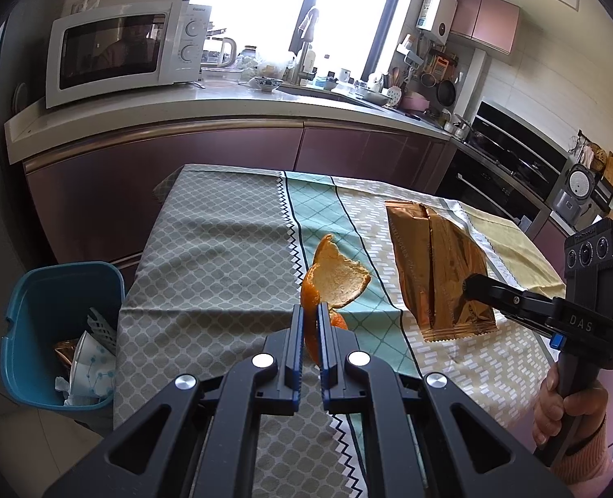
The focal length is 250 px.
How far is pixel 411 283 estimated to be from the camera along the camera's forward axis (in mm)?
175

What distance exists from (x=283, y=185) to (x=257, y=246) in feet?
0.49

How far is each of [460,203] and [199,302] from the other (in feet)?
2.11

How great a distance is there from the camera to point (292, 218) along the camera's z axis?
12.89 inches

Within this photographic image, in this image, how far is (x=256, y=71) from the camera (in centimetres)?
90.3

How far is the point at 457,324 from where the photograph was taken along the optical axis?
15.9cm

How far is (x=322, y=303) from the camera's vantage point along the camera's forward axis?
118mm

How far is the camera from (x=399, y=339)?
0.23 meters

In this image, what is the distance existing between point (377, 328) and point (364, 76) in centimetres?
193.4

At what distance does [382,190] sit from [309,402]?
1.332 feet

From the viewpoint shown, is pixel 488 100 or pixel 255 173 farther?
pixel 488 100

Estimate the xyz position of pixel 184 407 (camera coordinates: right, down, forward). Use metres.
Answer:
(-0.034, 0.044, 0.053)

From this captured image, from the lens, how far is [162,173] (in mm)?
476

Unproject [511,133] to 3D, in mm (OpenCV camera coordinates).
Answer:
(1650, -932, 1348)

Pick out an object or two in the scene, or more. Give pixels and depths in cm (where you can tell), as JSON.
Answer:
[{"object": "orange peel", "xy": [333, 278], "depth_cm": 15.1}, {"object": "copper foil wrapper", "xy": [436, 269], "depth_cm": 17.0}, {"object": "table", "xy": [208, 277], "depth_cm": 22.4}, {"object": "teal bin", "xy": [56, 334]}, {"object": "microwave", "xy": [122, 53]}]

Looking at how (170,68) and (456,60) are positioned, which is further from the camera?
(456,60)

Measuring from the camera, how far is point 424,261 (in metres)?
0.17

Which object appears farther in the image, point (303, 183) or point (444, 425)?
point (303, 183)
